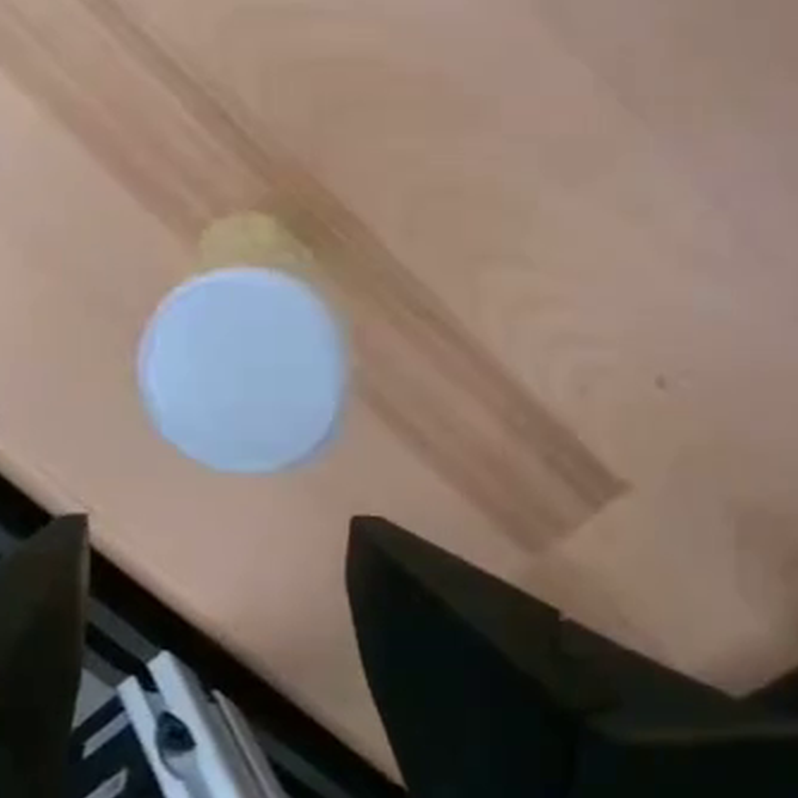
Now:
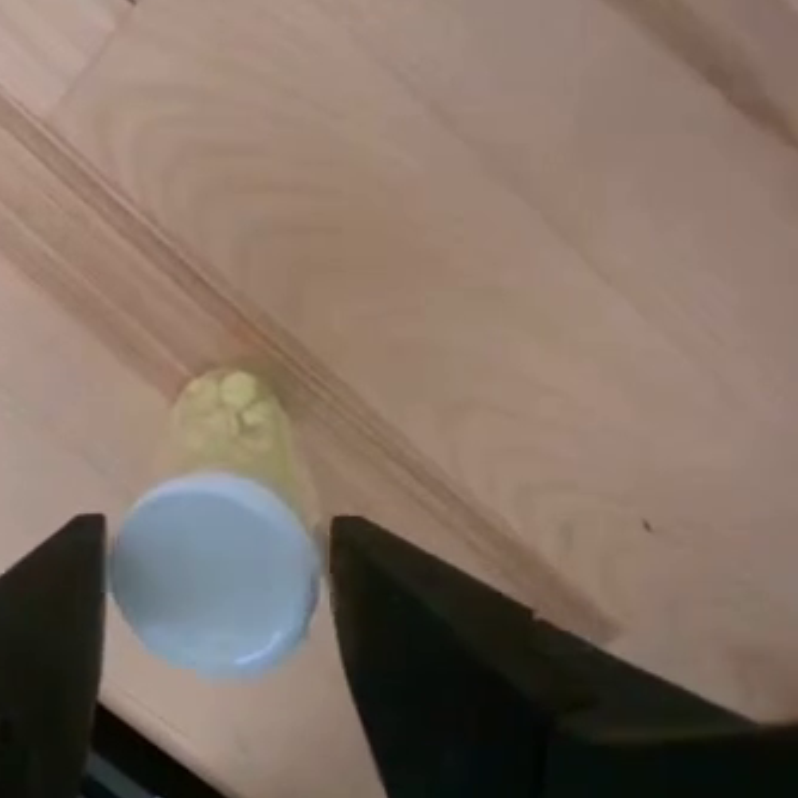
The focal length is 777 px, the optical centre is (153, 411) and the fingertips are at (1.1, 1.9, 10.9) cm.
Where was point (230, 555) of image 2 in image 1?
[262, 342]
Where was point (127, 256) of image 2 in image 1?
[150, 89]
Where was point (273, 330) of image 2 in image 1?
[297, 172]
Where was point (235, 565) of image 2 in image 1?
[266, 352]
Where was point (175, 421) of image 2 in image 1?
[196, 261]
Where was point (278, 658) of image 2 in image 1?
[300, 471]
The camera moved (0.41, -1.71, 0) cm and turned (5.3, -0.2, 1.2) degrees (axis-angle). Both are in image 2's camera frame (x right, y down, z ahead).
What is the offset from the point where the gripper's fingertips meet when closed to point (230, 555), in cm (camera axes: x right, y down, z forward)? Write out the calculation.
Same point in image 1: (262, 342)
Lens distortion: small
With the camera's turn undone = (262, 342) rotated by (-5.3, 0.2, -1.2) degrees = (264, 412)
Disparity in y = 412 − 555 = -143 px
Pixels from centre = 412 − 411 = 1 px
Depth = (focal length × move down − pixels from centre × move ahead) / disparity = (777 × (-1.71) − 1 × 0) / (-143) = (-1328.67 − 0) / (-143) = -1328.67 / (-143) = 9.3 cm
Right of the camera = (x − centre x) × depth / focal length = (230 − 153) × 9.3 / 777 = 0.9 cm
Down from the camera = (y − centre y) × depth / focal length = (555 − 411) × 9.3 / 777 = 1.7 cm
Offset = (right, down, depth) − fingertips = (0.9, 1.7, 9.3) − (1.1, 1.9, 10.9) = (-0.2, -0.2, -1.6) cm
Between the fingers? yes
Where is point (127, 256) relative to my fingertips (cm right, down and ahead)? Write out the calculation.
Same point in image 1: (150, 89)
Lens distortion: small
With the camera's turn undone = (150, 89) rotated by (-5.3, 0.2, -1.2) degrees = (147, 170)
Disparity in y = 170 − 256 = -86 px
Pixels from centre = 170 − 411 = -241 px
Depth = (focal length × move down − pixels from centre × move ahead) / disparity = (777 × (-1.71) − (-241) × 0) / (-86) = (-1328.67 − 0) / (-86) = -1328.67 / (-86) = 15.4 cm
Right of the camera = (x − centre x) × depth / focal length = (127 − 153) × 15.4 / 777 = -0.5 cm
Down from the camera = (y − centre y) × depth / focal length = (256 − 411) × 15.4 / 777 = -3.1 cm
Offset = (right, down, depth) − fingertips = (-0.5, -3.1, 15.4) − (1.1, 1.9, 10.9) = (-1.6, -5.0, 4.5) cm
Between the fingers? no
